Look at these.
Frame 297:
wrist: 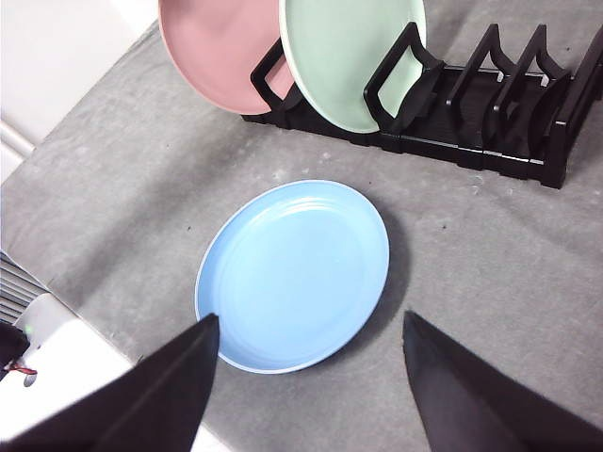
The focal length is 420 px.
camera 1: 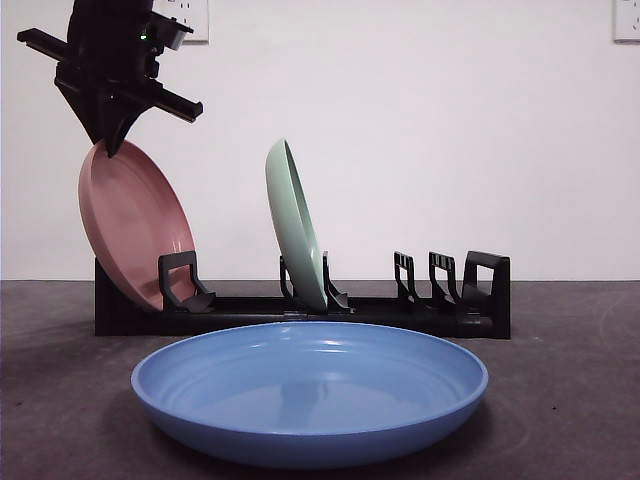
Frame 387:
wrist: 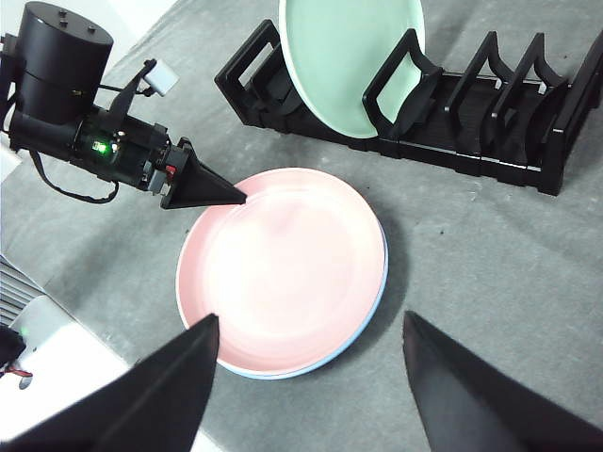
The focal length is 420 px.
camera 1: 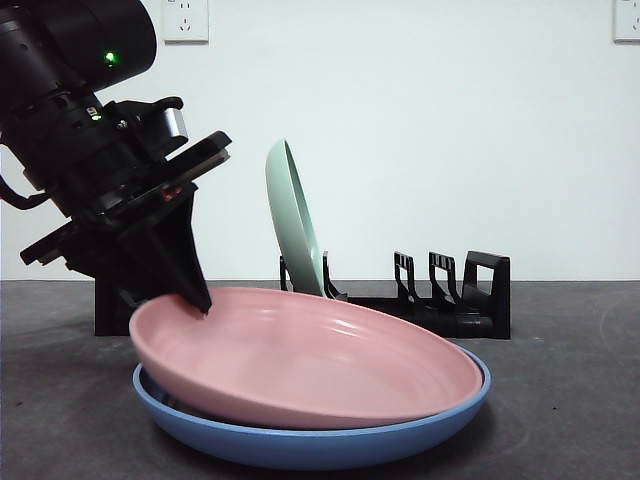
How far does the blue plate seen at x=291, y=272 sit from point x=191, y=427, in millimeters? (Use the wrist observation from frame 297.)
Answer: 315 mm
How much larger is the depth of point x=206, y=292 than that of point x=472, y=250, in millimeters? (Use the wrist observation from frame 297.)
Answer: 64 mm
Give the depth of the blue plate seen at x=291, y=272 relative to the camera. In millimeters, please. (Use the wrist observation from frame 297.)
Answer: 416 mm
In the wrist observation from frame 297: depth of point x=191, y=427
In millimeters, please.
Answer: 101 mm
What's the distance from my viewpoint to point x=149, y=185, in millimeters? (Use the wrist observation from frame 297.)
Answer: 597 mm
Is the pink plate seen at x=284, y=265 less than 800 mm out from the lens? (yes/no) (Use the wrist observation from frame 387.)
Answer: Yes
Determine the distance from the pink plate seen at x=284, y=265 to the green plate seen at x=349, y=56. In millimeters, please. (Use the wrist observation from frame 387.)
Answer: 223 mm
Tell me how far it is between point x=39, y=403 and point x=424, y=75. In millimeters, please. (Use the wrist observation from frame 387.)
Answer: 546 mm
